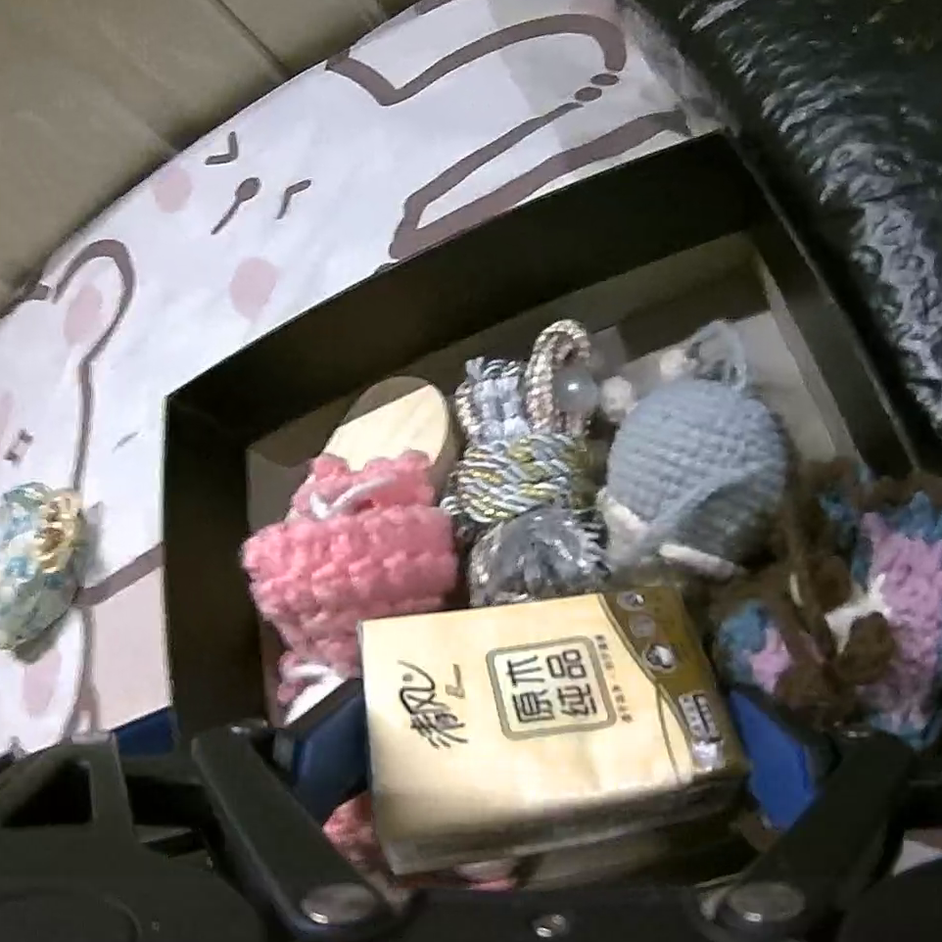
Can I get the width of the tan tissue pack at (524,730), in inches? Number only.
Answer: 2.4
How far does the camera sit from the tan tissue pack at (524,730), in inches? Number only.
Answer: 4.6
